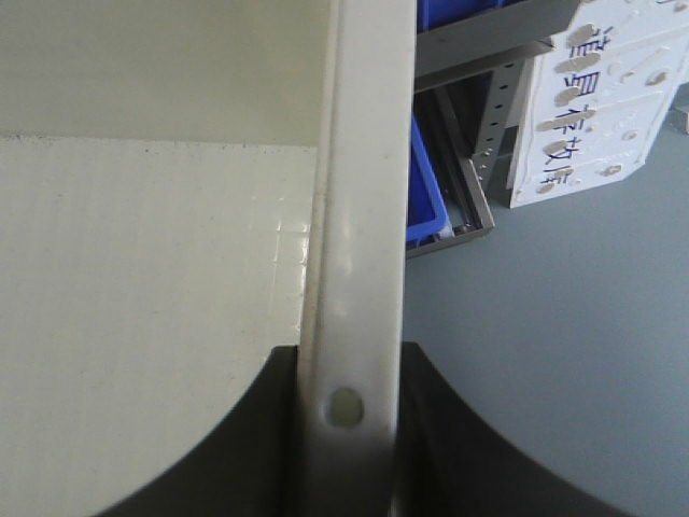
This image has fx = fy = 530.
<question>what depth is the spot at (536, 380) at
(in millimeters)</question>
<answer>Roughly 1037mm.</answer>
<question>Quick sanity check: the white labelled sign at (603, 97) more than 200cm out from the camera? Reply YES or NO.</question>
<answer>NO.</answer>
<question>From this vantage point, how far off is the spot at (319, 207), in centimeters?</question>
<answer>Roughly 9.3cm.</answer>
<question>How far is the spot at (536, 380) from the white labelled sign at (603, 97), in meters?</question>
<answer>Roughly 0.540m.</answer>
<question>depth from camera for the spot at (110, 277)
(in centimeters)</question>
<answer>Roughly 30.8cm.</answer>
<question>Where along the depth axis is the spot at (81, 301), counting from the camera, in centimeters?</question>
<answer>Roughly 30.8cm.</answer>
